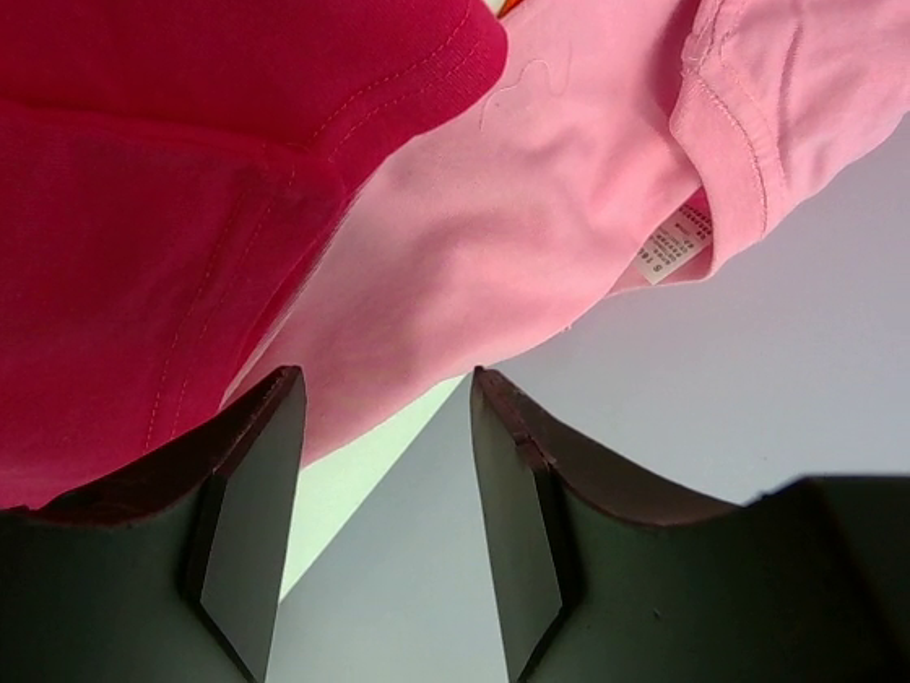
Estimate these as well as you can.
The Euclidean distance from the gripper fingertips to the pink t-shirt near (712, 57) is 135 millimeters.
